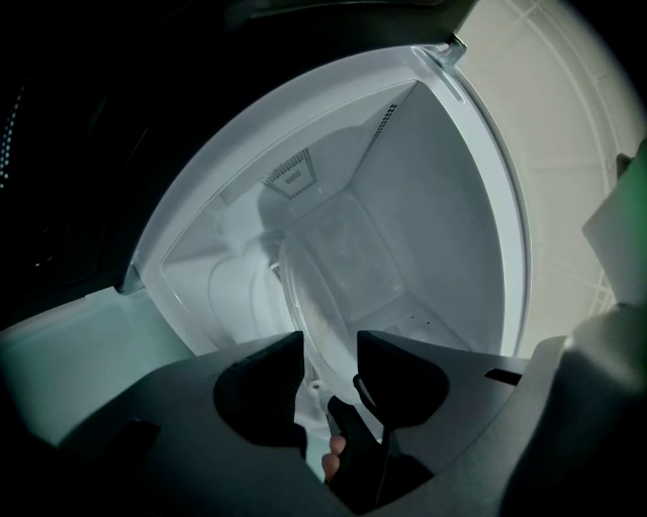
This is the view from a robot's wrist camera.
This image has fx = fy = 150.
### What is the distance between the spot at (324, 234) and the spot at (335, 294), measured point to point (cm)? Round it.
14

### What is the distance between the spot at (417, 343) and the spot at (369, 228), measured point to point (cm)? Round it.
28

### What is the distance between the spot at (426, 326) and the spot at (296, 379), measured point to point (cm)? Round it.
28

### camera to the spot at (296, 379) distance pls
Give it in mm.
83

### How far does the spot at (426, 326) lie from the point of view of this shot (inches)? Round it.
10

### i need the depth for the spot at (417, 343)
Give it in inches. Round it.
2

